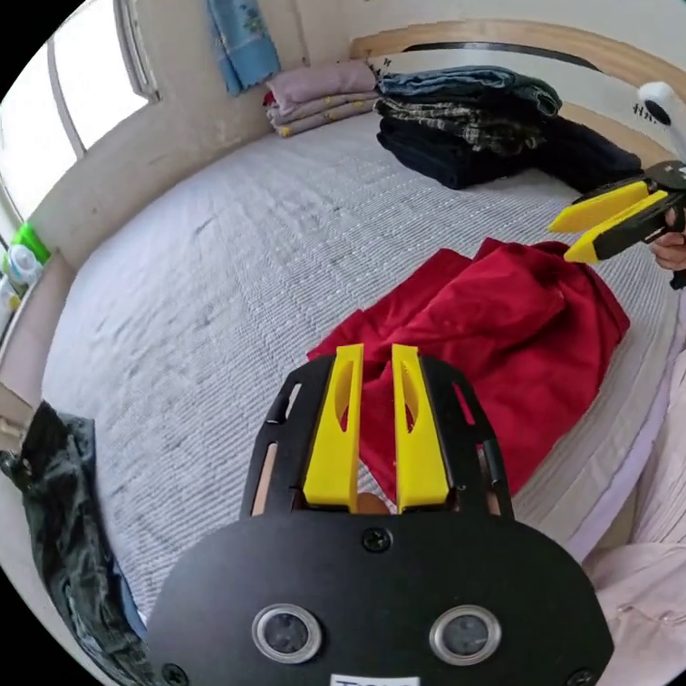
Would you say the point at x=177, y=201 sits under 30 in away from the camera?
nope

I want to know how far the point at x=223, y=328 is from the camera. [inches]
19.9 in

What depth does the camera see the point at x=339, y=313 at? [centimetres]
44.3 cm

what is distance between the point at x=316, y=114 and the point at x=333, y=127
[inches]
8.7 in

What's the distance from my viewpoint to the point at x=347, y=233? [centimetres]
57.4 cm

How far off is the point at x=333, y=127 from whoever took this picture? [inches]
48.8 in

